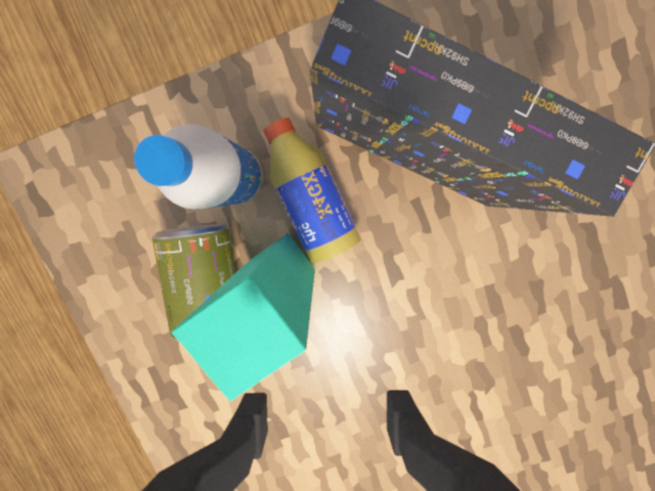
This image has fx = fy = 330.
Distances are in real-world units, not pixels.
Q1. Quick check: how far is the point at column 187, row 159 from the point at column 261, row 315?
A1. 10.6 centimetres

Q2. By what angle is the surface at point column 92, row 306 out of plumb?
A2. 90°

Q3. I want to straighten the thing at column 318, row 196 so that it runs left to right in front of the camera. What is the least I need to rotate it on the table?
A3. 65°

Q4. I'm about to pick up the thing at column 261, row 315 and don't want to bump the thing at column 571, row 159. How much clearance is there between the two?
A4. 12.0 centimetres

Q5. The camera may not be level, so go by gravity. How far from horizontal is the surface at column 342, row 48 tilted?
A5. 0°

